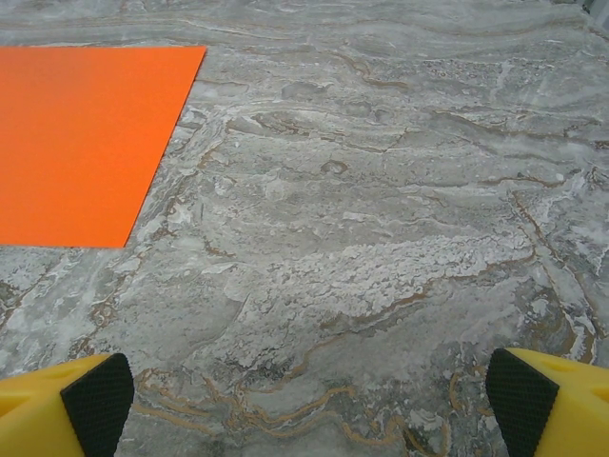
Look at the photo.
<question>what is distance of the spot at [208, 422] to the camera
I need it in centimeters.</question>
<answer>around 13.5 cm</answer>
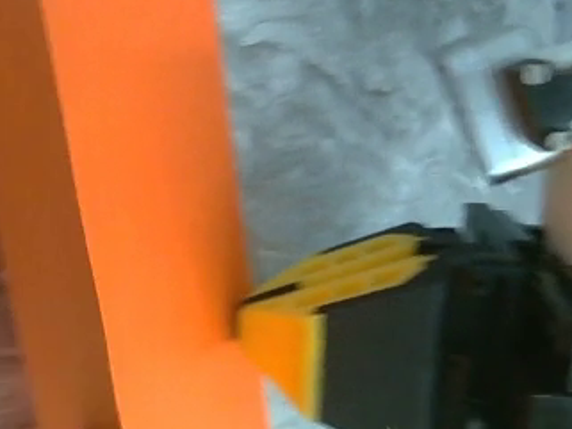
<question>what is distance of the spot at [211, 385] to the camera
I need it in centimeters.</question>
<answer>around 22.2 cm</answer>
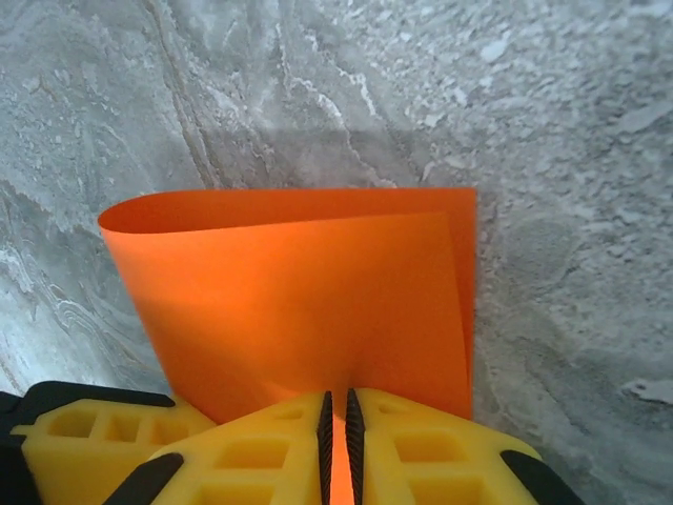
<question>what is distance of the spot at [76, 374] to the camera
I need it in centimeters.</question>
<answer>around 18.8 cm</answer>
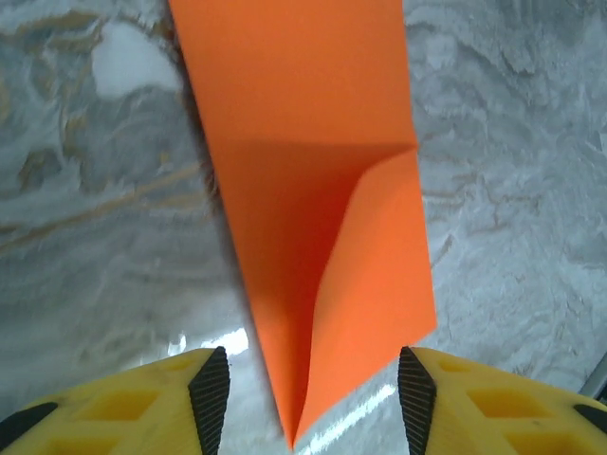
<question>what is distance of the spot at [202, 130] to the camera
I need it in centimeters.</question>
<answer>around 10.6 cm</answer>
